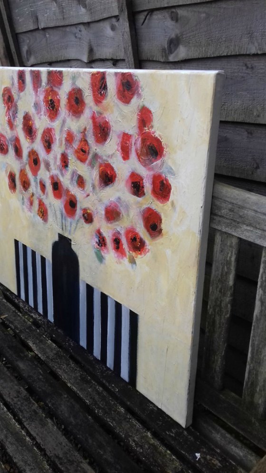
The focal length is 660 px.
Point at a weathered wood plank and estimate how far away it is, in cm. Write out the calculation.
Location: (219, 307)
Edges: (212, 384), (226, 233)
Size in pixels = sqrt((226 - 212)^2 + (384 - 233)^2) = 152 px
Actual size: about 31.0 cm
Distance = focal length * actual size / size in pixels = 660 * 31.0 / 152 = 134.6 cm
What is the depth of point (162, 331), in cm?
136.9
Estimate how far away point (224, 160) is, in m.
1.536
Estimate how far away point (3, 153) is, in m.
1.736
